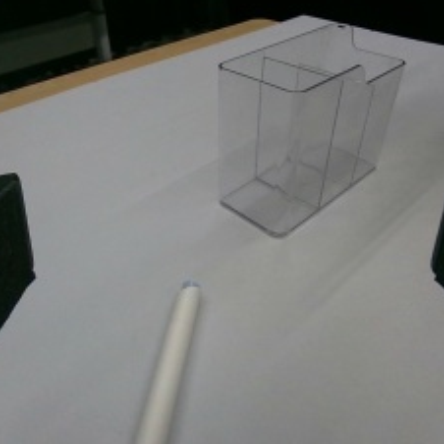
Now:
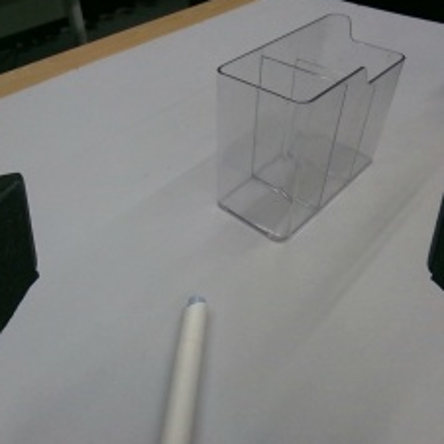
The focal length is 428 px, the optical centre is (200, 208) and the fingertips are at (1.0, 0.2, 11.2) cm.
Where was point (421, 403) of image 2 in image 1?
[414, 397]
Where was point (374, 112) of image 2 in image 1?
[374, 116]
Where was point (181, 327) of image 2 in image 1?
[172, 312]
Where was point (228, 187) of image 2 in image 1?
[230, 186]
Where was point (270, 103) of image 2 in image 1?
[272, 107]
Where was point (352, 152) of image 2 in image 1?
[354, 158]
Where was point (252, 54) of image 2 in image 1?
[254, 53]
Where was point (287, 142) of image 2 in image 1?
[290, 147]
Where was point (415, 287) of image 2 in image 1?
[414, 286]
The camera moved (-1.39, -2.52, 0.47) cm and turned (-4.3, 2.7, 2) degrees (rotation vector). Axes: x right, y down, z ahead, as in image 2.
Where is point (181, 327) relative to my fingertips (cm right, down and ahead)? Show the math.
In image 1: (172, 312)
Lens distortion: small
Without the rotation = (172, 312) rotated by (4.3, -2.7, -2) degrees = (155, 280)
Shift in y = 280 - 327 = -47 px
Pixels from centre = 280 - 208 = 72 px
Depth = (focal length · move down - pixels from centre · move ahead) / shift = (428 · (-2.52) - 72 · 0.47) / (-47) = (-1078.56 - 33.84) / (-47) = -1112.4 / (-47) = 23.7 cm
Right of the camera = (x - centre x) · depth / focal length = (181 - 200) · 23.7 / 428 = -1.1 cm
Down from the camera = (y - centre y) · depth / focal length = (327 - 208) · 23.7 / 428 = 6.6 cm
Offset = (right, down, depth) - fingertips = (-1.1, 6.6, 23.7) - (1.0, 0.2, 11.2) = (-2.1, 6.4, 12.5) cm
Between the fingers? no
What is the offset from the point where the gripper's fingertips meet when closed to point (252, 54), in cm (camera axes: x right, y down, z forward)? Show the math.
In image 1: (254, 53)
Lens distortion: small
Without the rotation = (254, 53) rotated by (4.3, -2.7, -2) degrees = (229, 15)
Shift in y = 15 - 54 = -39 px
Pixels from centre = 15 - 208 = -193 px
Depth = (focal length · move down - pixels from centre · move ahead) / shift = (428 · (-2.52) - (-193) · 0.47) / (-39) = (-1078.56 - (-90.71)) / (-39) = -987.85 / (-39) = 25.3 cm
Right of the camera = (x - centre x) · depth / focal length = (252 - 200) · 25.3 / 428 = 3.1 cm
Down from the camera = (y - centre y) · depth / focal length = (54 - 208) · 25.3 / 428 = -9.1 cm
Offset = (right, down, depth) - fingertips = (3.1, -9.1, 25.3) - (1.0, 0.2, 11.2) = (2.1, -9.3, 14.1) cm
Between the fingers? no
